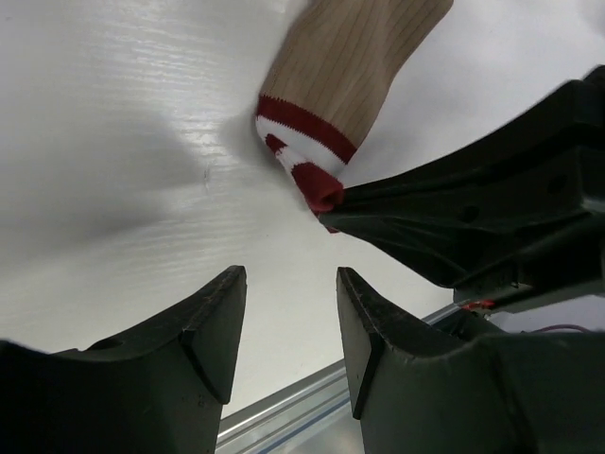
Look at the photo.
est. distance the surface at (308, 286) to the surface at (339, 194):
0.09 m
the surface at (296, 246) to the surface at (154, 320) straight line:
0.14 m
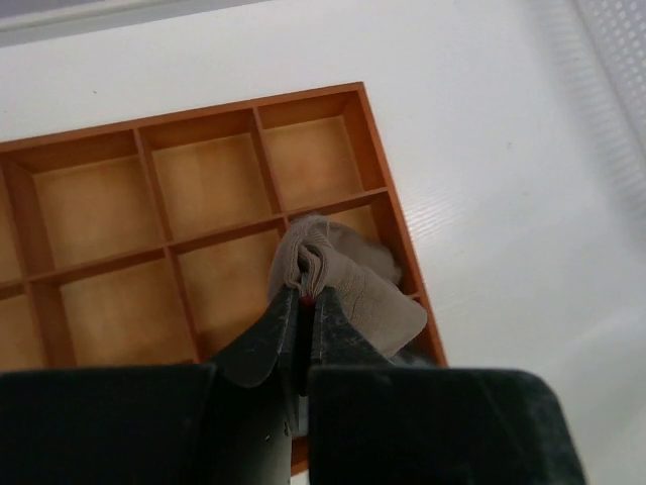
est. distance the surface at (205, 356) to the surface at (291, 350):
0.24 m
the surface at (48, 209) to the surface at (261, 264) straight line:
0.16 m
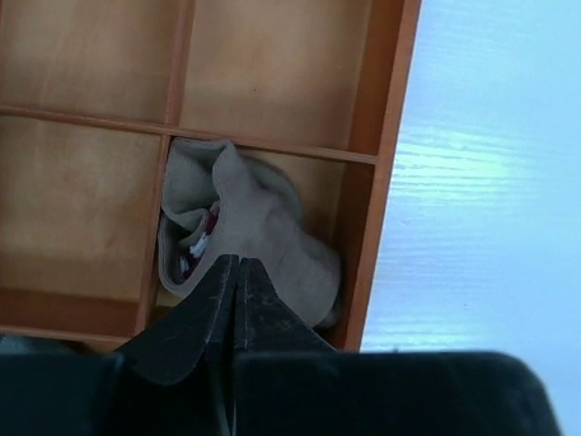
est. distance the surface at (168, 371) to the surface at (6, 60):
0.20 m
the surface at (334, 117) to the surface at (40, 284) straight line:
0.16 m
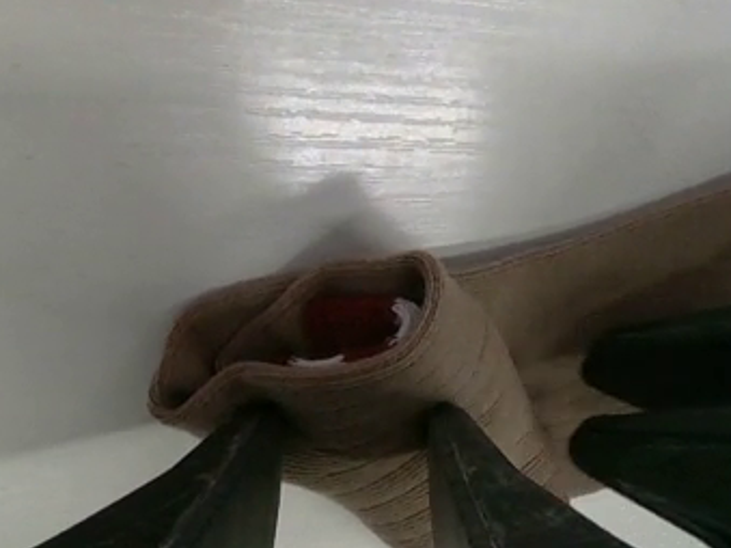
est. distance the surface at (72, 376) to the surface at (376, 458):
0.05 m
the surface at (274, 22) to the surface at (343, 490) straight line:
0.09 m
